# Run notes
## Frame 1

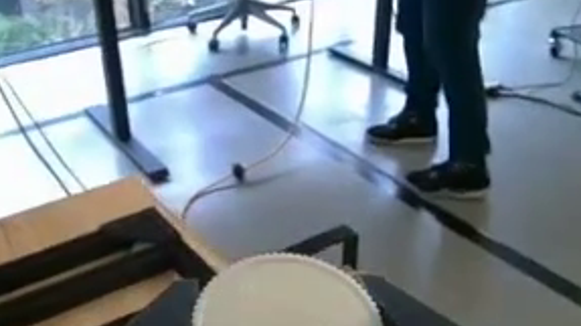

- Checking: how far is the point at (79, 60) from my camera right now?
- Roughly 11.2 feet.
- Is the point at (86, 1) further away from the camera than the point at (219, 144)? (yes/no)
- Yes.
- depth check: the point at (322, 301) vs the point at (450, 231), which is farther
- It would be the point at (450, 231).
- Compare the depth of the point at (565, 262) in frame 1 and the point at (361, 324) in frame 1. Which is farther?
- That would be the point at (565, 262) in frame 1.
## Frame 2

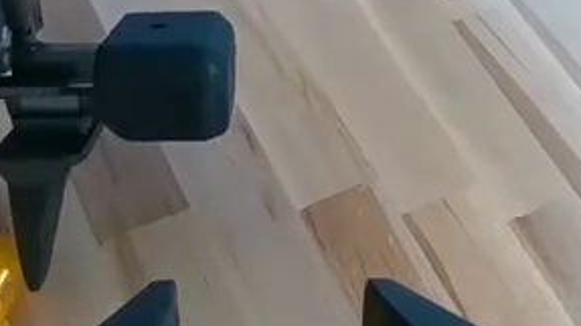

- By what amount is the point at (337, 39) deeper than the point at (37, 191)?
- Around 0.4 feet, I think.
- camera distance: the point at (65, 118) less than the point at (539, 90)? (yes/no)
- Yes.
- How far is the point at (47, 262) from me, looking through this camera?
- About 0.8 feet from the camera.
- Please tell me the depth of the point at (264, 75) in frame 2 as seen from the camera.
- About 1.1 feet.
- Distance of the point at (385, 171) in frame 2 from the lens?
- About 1.0 feet.
